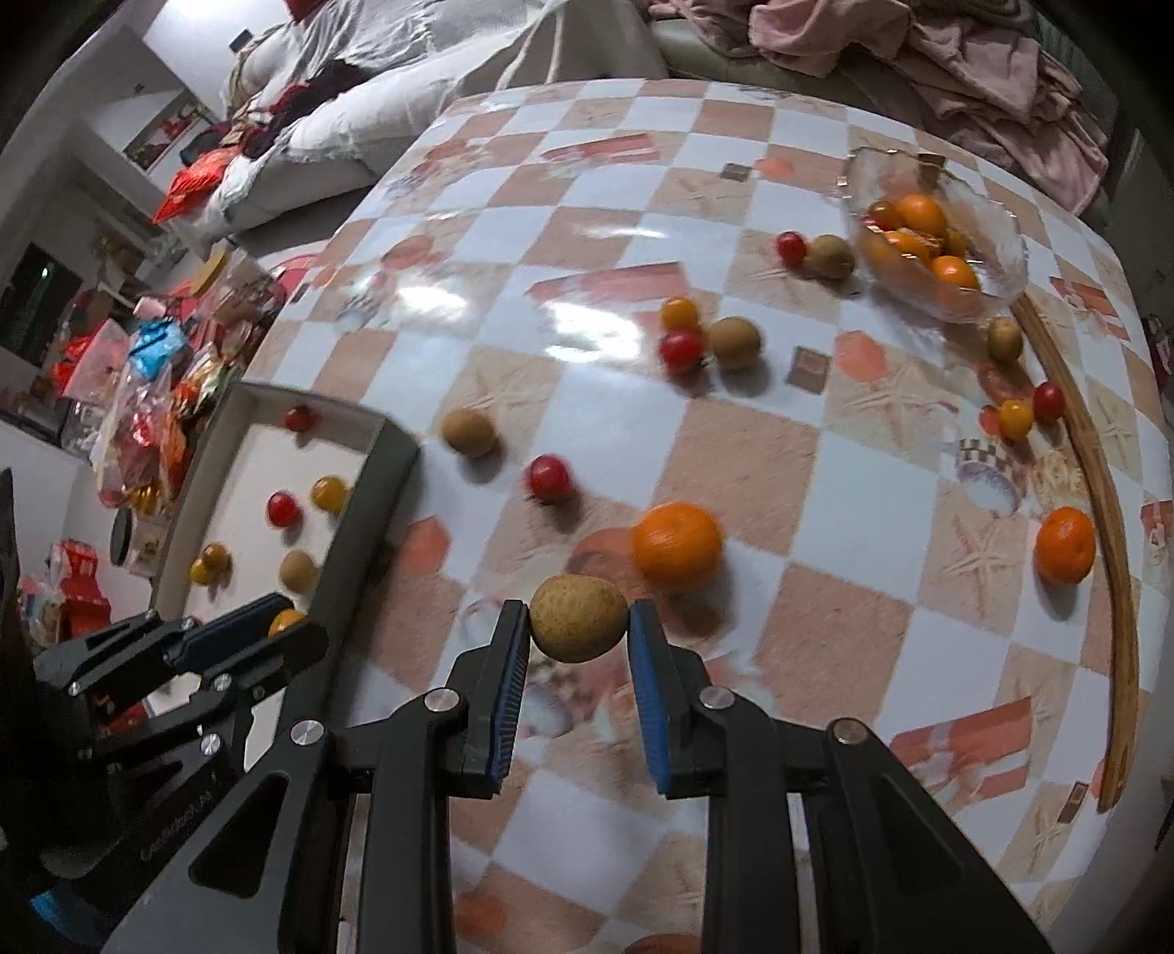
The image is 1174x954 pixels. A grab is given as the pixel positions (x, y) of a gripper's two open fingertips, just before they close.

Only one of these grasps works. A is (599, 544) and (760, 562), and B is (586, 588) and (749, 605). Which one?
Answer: A

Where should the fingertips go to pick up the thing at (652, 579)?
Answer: [[611, 573], [745, 534]]

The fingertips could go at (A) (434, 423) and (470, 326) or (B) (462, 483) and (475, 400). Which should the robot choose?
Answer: B

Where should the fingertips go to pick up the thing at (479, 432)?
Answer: [[472, 478], [479, 404]]

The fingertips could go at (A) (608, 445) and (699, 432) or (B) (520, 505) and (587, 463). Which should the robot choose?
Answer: B

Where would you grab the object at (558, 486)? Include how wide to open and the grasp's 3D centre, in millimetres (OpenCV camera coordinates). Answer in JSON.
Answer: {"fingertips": [[521, 519], [587, 452]], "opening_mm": 44, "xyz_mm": [-10, -7, 210]}

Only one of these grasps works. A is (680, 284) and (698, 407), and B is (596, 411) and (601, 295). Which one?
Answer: A

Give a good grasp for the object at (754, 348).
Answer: [[703, 385], [704, 304]]

